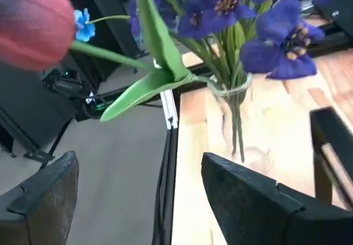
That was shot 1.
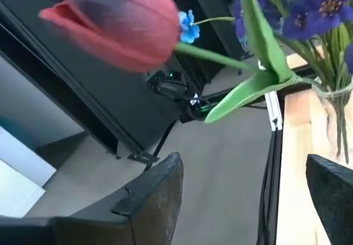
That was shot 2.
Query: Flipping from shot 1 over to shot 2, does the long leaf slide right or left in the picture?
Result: right
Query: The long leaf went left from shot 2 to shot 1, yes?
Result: yes
